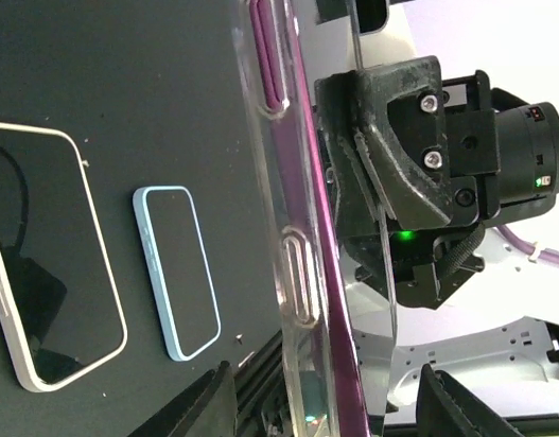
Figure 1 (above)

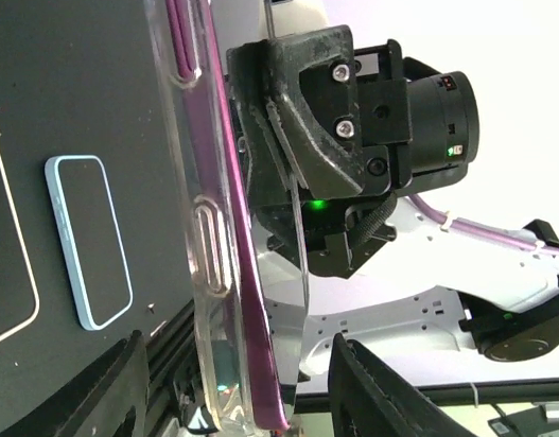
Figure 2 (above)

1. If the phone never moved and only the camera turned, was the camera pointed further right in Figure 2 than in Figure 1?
Yes
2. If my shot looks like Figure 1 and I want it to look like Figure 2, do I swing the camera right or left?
Right
